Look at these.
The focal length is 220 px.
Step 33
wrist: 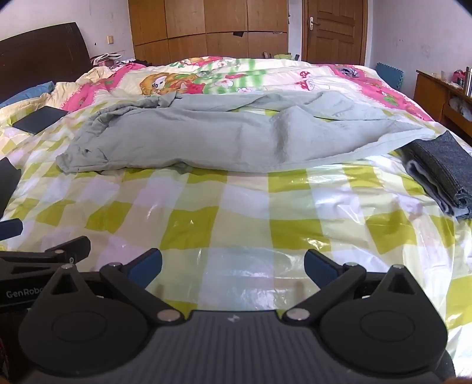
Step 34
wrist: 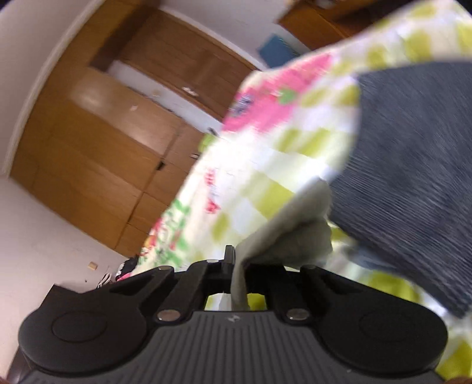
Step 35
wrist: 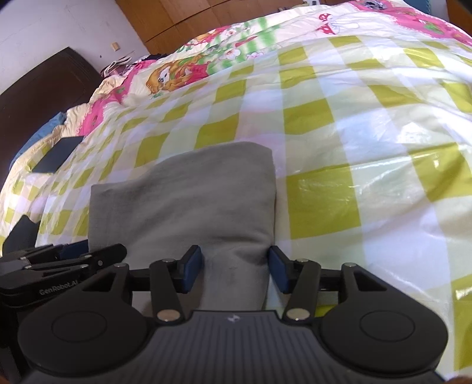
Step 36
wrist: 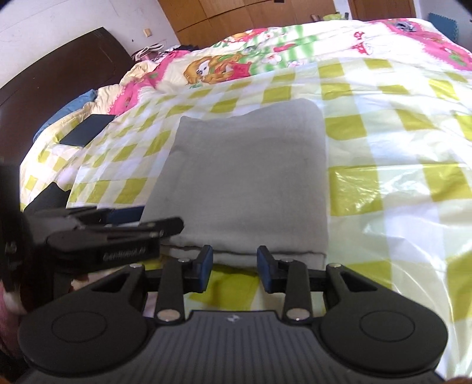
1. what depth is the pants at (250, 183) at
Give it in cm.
21.8
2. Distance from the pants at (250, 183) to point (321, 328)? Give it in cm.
17.6
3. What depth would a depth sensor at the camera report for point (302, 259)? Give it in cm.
15.5
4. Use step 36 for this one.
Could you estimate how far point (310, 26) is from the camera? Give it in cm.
68.7
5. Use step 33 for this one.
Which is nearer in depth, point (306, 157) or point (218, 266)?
point (218, 266)
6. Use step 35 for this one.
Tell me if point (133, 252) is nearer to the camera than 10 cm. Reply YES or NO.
NO
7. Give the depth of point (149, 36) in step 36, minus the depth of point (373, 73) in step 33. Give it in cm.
52.8
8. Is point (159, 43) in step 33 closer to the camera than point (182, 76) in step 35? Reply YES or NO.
NO
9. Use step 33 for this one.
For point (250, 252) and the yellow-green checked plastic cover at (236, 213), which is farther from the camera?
yellow-green checked plastic cover at (236, 213)
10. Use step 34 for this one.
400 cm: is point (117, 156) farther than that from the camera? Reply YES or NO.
NO
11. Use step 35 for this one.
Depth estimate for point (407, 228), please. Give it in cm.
10.6
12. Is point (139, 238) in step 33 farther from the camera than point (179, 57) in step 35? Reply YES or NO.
NO
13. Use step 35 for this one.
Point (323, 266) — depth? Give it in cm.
12.5
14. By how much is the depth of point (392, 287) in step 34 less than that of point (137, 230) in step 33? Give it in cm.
8.9
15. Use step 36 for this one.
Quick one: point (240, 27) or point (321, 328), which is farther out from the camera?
point (240, 27)
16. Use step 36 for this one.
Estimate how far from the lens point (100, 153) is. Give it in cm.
51.6
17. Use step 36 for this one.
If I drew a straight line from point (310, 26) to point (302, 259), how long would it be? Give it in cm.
98.9
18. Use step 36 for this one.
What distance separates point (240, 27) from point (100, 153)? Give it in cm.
199.9
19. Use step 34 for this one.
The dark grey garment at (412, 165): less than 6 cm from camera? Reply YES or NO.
NO
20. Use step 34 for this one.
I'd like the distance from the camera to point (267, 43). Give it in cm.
188.8
